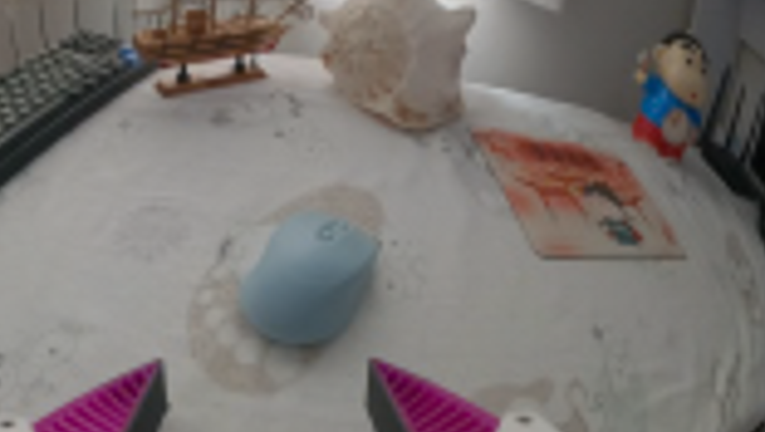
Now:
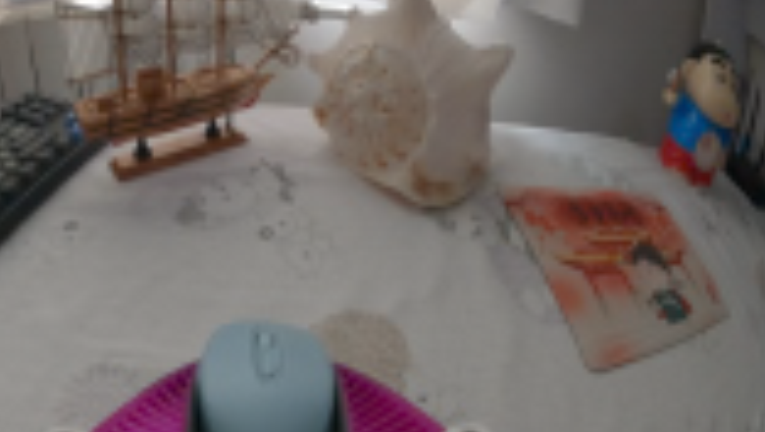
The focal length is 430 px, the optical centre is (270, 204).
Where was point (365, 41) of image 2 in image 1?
[362, 3]
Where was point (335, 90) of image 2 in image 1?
[338, 39]
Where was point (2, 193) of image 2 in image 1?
[70, 95]
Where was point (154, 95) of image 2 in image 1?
[198, 31]
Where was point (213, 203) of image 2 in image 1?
[239, 113]
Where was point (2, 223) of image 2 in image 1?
[69, 117]
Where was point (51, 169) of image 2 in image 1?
[109, 82]
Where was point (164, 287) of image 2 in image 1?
[201, 162]
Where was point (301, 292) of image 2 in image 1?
[305, 170]
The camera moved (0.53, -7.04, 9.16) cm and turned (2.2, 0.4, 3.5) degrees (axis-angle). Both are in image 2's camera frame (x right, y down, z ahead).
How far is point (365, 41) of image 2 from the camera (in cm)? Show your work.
Match in image 1: (362, 3)
Lens distortion: too large to triangulate
Depth by eye ≈ 34.2 cm
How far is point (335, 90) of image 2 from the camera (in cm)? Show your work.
Match in image 1: (338, 39)
Lens distortion: too large to triangulate
Depth by eye ≈ 35.9 cm
